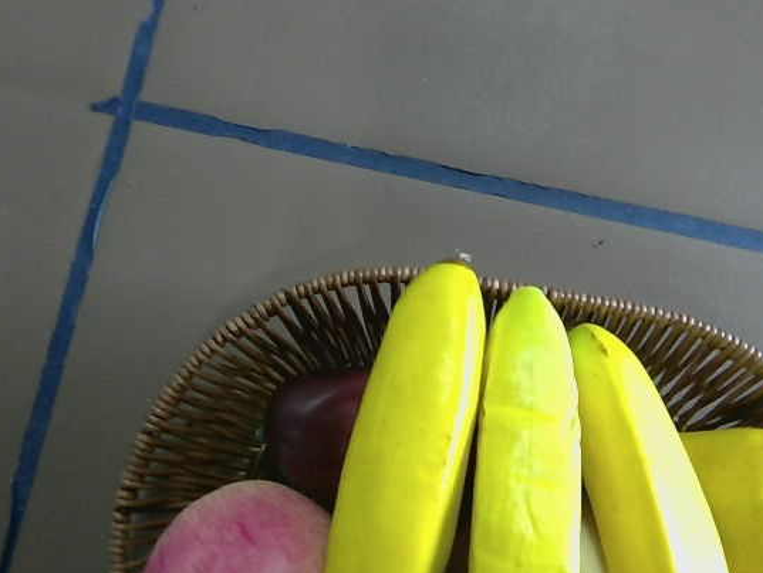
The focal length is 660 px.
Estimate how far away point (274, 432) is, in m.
0.263
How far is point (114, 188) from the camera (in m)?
0.324
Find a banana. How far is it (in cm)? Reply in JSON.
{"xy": [405, 464], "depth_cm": 21.0}
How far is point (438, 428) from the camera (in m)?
0.214
